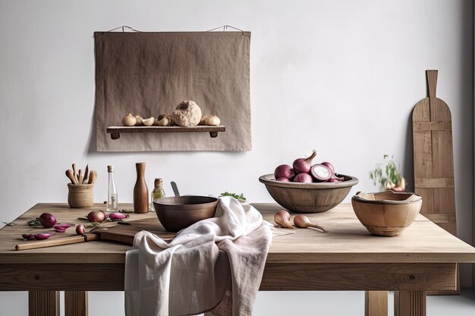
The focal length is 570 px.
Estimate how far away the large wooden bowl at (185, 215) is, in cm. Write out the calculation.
Opposite edges: (153, 207), (218, 200)
Actual size ~ 24.1 cm
Size in pixels = sqrt((218 - 153)**2 + (207 - 200)**2) = 65 px
Depth = focal length * actual size / size in pixels = 570 * 24.1 / 65 = 211.3 cm
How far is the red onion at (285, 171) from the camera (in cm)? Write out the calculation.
Opposite edges: (274, 172), (294, 172)
Actual size ~ 9.0 cm
Size in pixels = 294 - 274 = 20 px
Depth = focal length * actual size / size in pixels = 570 * 9.0 / 20 = 256.5 cm
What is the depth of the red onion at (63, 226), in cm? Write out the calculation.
Opposite edges: (54, 226), (73, 225)
Actual size ~ 7.5 cm
Size in pixels = sqrt((73 - 54)**2 + (226 - 225)**2) = 19 px
Depth = focal length * actual size / size in pixels = 570 * 7.5 / 19 = 225.0 cm
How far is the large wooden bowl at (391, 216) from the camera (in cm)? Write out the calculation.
Opposite edges: (351, 204), (422, 204)
Actual size ~ 25.3 cm
Size in pixels = 422 - 351 = 71 px
Depth = focal length * actual size / size in pixels = 570 * 25.3 / 71 = 203.1 cm
